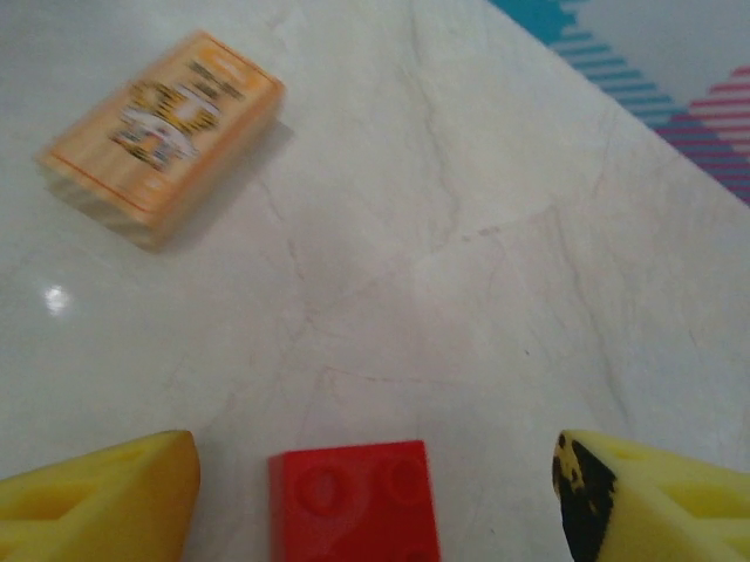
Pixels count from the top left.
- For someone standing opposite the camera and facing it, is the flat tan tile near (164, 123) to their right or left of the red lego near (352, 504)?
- Right
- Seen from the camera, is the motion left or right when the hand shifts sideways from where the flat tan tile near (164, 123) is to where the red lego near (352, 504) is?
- Right
